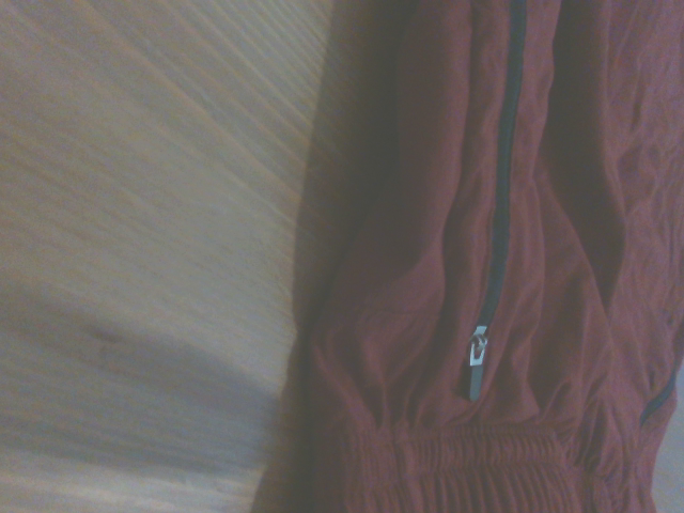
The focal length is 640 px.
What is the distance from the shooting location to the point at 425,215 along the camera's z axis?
6.13 inches

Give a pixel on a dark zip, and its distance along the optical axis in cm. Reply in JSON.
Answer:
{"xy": [502, 192], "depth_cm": 17.7}

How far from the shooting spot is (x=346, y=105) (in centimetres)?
16.8

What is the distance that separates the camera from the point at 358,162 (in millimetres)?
174

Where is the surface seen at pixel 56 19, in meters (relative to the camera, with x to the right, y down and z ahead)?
(-0.046, -0.040, 0.107)

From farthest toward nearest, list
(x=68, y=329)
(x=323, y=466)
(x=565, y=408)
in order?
1. (x=565, y=408)
2. (x=323, y=466)
3. (x=68, y=329)

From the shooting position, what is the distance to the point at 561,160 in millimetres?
246

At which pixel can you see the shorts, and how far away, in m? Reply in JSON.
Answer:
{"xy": [428, 321], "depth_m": 0.165}

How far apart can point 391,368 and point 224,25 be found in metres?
0.089

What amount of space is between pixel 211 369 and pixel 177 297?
18 mm

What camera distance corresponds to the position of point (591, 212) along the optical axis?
9.90 inches

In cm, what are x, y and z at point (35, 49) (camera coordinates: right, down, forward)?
(-4.8, -3.4, 10.4)

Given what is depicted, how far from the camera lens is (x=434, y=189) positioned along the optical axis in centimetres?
15.6

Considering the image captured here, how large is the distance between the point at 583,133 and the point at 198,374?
179mm

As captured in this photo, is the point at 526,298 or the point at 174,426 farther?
the point at 526,298

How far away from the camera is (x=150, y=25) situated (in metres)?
0.121

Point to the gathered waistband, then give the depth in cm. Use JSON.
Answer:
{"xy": [460, 453], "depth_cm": 18.8}

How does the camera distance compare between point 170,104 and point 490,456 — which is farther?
point 490,456

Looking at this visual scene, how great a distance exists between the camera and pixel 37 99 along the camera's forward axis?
10.5cm
